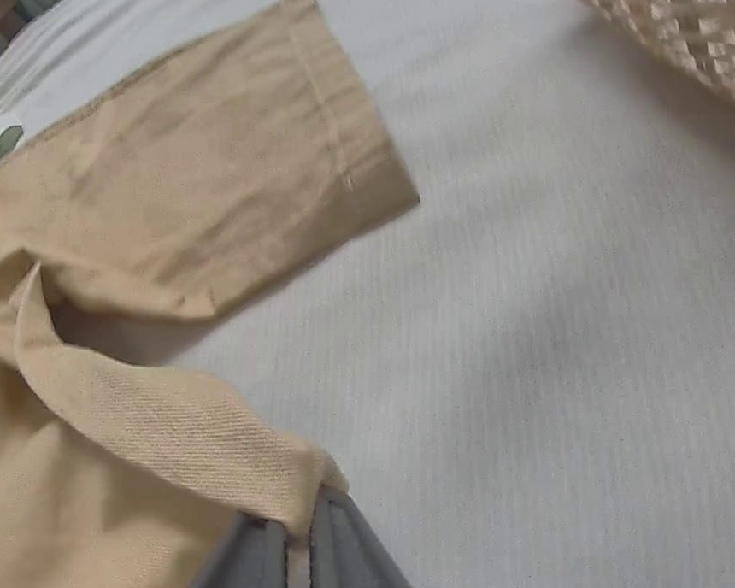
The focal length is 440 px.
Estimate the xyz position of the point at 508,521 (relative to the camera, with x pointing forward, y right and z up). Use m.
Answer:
(0.100, 0.034, -0.054)

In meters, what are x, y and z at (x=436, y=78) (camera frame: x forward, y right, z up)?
(0.185, 0.033, 0.095)

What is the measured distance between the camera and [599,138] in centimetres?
13.8

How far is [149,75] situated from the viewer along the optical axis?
0.30 metres

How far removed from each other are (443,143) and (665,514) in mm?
137

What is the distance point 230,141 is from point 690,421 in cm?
22.2

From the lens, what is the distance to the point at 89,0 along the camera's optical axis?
0.68m

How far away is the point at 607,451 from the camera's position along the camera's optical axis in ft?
0.32

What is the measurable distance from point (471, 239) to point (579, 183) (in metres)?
0.04

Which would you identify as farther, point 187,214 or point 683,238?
point 187,214

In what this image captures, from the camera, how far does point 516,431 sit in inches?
4.27

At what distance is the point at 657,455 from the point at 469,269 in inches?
2.82

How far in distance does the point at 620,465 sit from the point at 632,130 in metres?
0.10

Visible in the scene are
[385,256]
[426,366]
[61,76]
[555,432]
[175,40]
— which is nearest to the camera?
[555,432]

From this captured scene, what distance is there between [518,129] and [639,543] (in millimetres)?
133

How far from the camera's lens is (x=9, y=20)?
927 mm

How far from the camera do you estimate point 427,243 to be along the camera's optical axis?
145 mm

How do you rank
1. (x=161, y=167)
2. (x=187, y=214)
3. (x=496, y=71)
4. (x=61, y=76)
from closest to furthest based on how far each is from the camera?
1. (x=496, y=71)
2. (x=187, y=214)
3. (x=161, y=167)
4. (x=61, y=76)

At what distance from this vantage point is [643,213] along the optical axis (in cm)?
12.1

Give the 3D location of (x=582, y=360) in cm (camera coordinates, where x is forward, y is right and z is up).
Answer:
(11.0, 5.5, -1.7)

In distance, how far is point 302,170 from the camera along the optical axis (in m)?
0.17

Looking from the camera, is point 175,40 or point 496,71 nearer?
point 496,71
